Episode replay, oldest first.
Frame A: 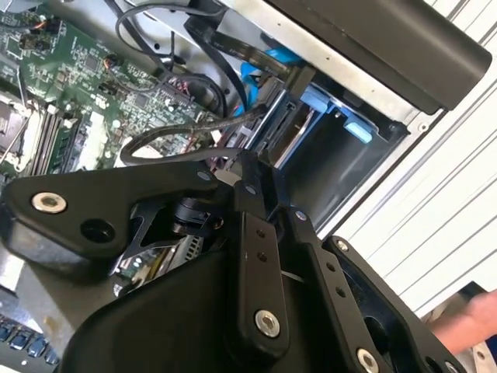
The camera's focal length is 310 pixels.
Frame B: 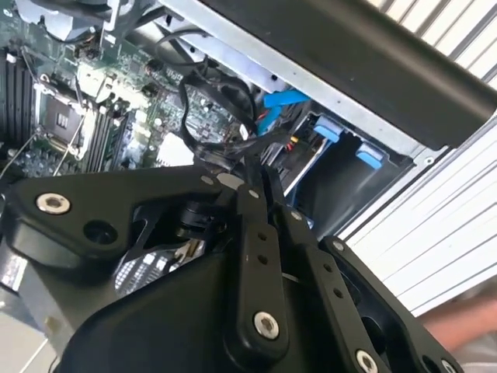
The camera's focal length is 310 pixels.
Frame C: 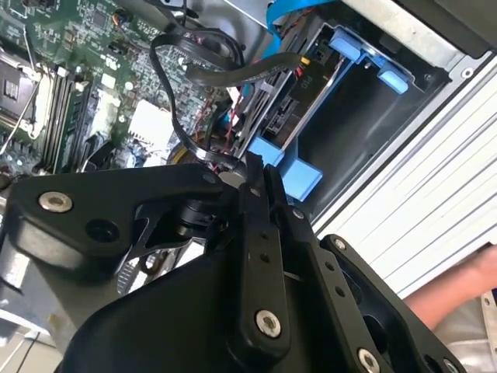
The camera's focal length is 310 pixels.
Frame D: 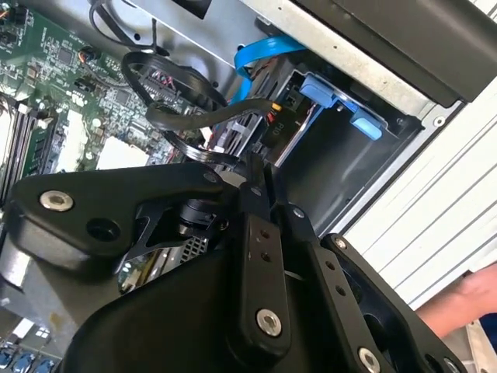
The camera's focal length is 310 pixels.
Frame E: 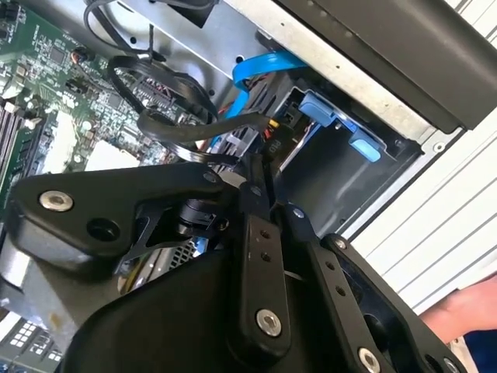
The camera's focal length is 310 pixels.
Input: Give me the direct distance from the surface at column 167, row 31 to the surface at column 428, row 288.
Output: 16.8 inches
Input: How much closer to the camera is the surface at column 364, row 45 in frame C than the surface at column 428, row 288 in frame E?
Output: 9.6 inches
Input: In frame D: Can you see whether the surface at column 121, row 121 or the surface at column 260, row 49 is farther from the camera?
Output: The surface at column 121, row 121
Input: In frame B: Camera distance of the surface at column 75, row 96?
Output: 14.7 inches
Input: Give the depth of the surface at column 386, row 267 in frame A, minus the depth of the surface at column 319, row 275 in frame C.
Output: 12.6 inches
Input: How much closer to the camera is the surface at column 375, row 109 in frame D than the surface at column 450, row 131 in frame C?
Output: 6.8 inches
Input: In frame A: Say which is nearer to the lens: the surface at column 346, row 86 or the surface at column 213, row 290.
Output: The surface at column 213, row 290
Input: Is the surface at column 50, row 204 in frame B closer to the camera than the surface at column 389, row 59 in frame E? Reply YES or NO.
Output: YES
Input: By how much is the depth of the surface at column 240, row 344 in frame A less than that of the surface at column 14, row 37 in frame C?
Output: 9.8 inches
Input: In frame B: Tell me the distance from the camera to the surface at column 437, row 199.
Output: 14.5 inches
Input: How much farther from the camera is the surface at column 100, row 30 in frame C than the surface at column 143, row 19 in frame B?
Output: 3.4 inches
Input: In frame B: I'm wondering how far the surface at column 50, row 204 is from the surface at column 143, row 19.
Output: 7.2 inches
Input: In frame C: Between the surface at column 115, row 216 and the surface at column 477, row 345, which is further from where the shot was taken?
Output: The surface at column 477, row 345
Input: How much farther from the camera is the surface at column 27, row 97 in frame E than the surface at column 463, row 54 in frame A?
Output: 5.7 inches
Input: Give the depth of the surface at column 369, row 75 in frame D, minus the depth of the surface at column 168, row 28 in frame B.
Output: -3.7 inches
